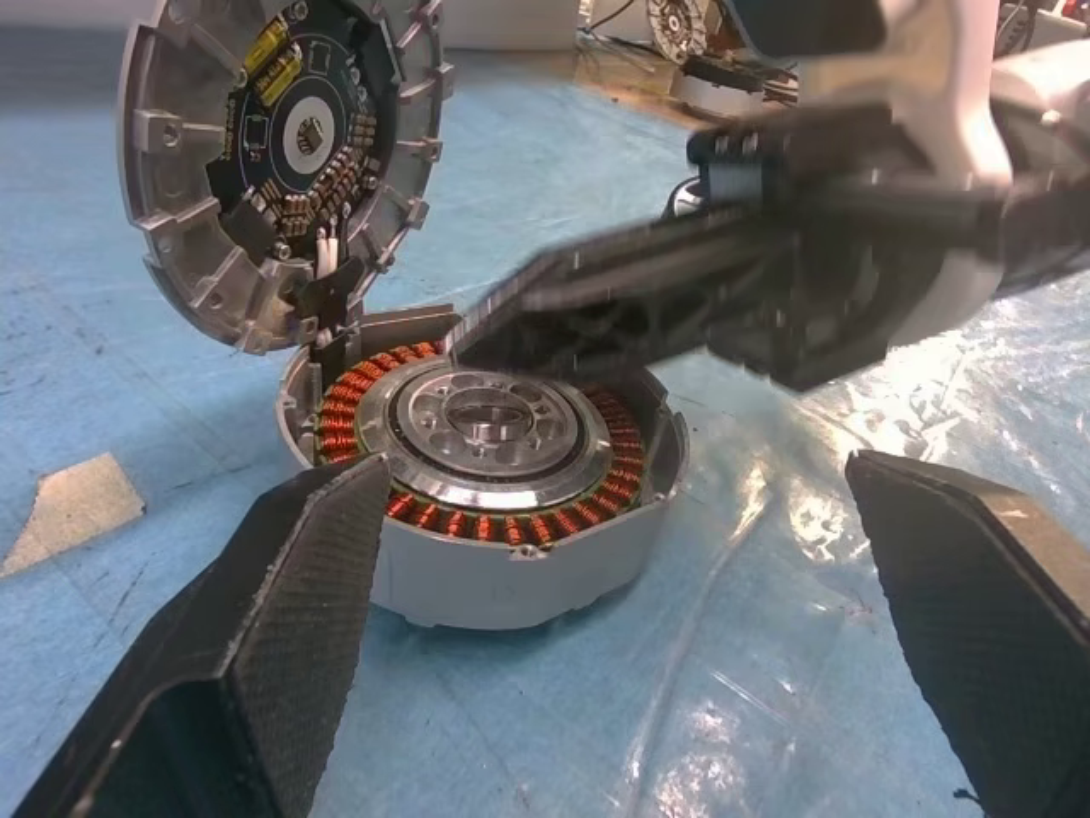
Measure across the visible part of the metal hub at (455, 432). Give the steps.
Physical size ≈ 5.8 cm
Opposite edges: (357, 410), (606, 467)
Size in pixels = sqrt((606 - 357)^2 + (467 - 410)^2) = 255 px
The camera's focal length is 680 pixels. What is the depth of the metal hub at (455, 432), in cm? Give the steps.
Distance = focal length * physical size / size in pixels = 680 * 5.8 / 255 = 15.5 cm
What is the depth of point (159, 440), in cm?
18.3
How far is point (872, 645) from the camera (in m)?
0.169
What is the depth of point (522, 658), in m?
0.148
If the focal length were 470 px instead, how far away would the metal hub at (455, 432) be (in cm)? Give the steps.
Distance = focal length * physical size / size in pixels = 470 * 5.8 / 255 = 10.7 cm
